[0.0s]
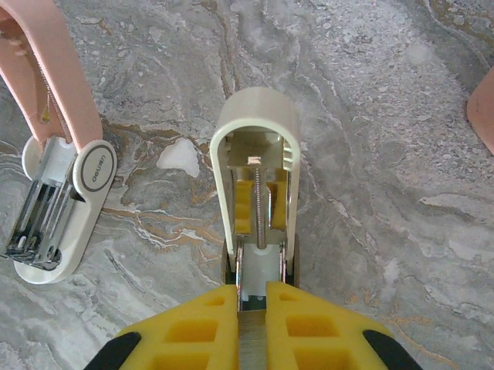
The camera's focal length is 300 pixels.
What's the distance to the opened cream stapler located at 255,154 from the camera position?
~8 cm
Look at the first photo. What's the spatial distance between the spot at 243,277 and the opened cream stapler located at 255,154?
~5 cm
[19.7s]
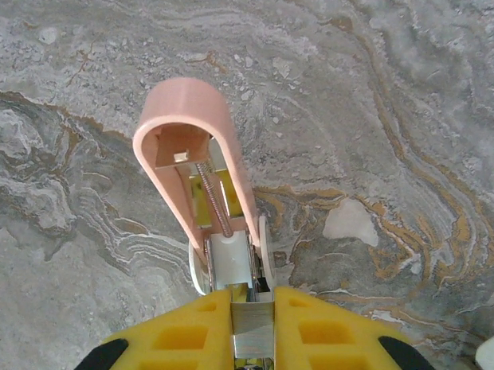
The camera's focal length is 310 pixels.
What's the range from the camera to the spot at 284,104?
~14 cm
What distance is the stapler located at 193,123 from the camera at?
~6 cm
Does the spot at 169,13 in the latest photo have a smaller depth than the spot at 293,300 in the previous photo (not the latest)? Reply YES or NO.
NO
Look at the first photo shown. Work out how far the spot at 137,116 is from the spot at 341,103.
~10 cm
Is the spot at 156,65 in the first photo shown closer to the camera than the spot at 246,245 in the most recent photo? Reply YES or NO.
NO
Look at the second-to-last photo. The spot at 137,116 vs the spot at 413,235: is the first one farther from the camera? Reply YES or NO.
YES
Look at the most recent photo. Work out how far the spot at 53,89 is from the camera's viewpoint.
~16 cm
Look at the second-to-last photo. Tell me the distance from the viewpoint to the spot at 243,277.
~11 cm
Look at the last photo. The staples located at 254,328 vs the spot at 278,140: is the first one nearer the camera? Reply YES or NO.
YES
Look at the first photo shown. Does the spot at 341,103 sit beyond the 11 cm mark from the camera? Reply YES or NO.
YES
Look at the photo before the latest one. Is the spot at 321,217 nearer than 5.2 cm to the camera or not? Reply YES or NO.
NO
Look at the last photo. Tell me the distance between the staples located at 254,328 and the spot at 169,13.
~15 cm
